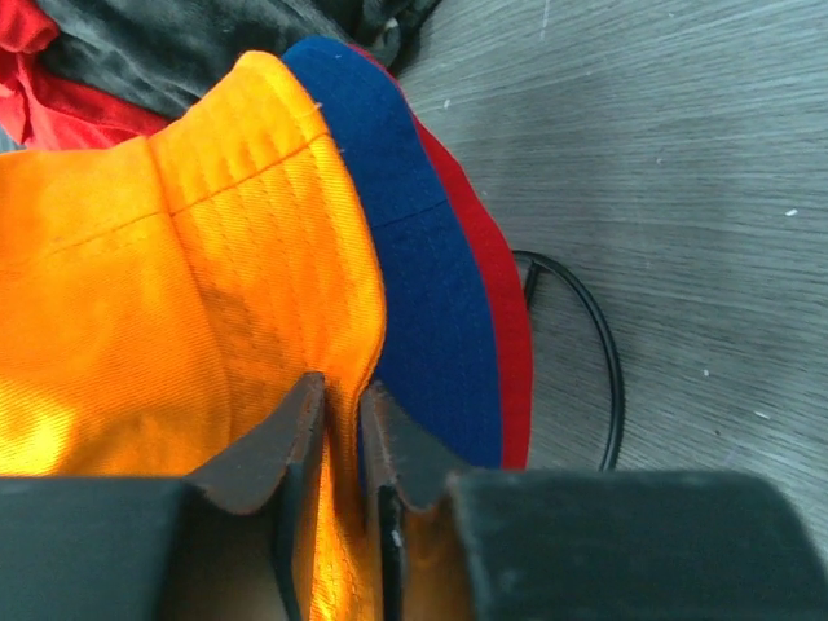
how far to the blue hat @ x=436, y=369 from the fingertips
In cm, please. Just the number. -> 2.6
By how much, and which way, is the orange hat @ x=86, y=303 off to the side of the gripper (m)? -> 0.058 left
